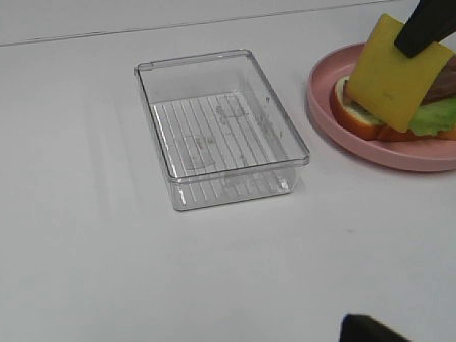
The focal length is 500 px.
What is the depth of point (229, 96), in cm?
59.3
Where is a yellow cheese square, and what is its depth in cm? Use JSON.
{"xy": [390, 81], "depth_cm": 48.7}
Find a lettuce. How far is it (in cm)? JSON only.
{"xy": [435, 116], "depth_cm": 51.7}
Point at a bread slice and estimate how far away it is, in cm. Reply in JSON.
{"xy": [352, 116], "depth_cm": 52.8}
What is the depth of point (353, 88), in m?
0.523
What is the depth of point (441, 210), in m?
0.472
